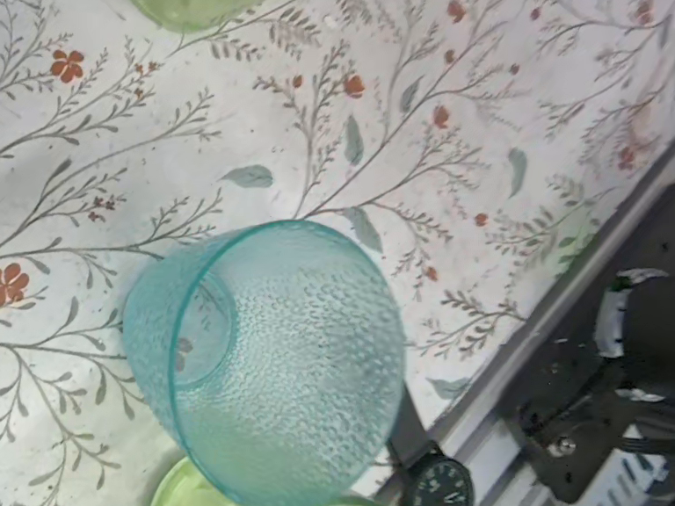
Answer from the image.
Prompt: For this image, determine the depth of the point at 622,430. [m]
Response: The z-distance from the camera to the point at 622,430 is 0.399 m.

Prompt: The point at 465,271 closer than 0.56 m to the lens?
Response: Yes

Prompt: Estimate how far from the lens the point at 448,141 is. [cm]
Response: From the viewpoint of this photo, the point at 448,141 is 34.0 cm away.

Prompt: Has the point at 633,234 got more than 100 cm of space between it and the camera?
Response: No

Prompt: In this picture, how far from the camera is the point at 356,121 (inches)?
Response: Looking through the camera, the point at 356,121 is about 12.0 in away.

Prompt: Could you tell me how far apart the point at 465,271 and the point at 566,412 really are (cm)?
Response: The direct distance between the point at 465,271 and the point at 566,412 works out to 9.1 cm.

